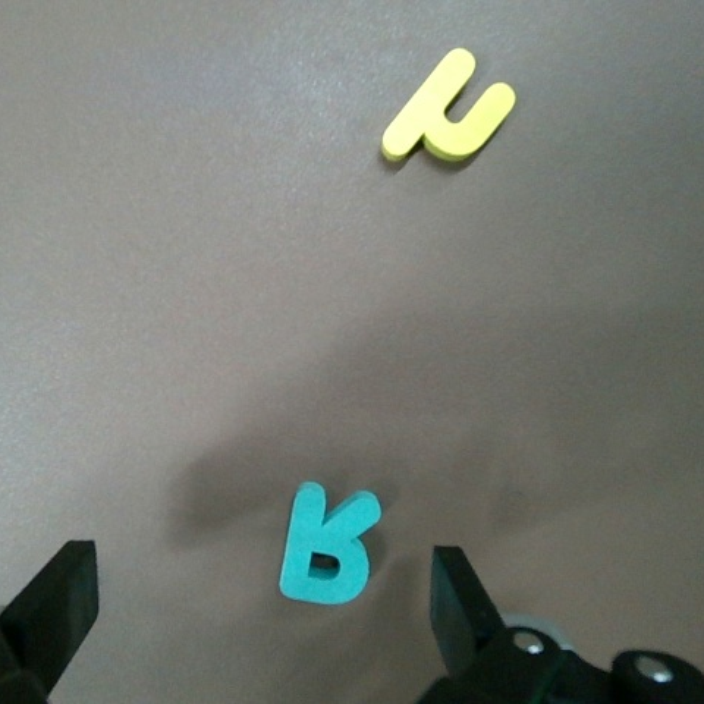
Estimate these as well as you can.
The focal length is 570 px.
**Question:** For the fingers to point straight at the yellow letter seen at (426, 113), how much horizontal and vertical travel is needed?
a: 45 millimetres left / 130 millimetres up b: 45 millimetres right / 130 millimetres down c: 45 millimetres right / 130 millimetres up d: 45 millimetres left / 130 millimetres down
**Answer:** c

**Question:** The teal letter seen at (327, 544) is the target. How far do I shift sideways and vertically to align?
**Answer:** 18 millimetres right / 9 millimetres up

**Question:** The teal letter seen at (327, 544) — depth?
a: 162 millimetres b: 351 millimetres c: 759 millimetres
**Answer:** a

